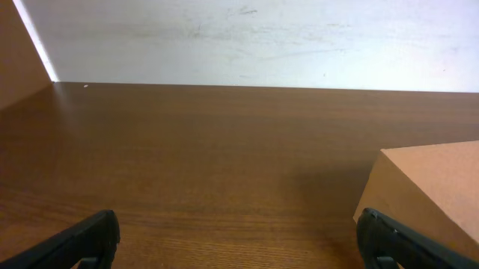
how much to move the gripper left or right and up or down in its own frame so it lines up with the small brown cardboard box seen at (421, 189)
right by 138 mm / down by 45 mm
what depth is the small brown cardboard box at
183 mm
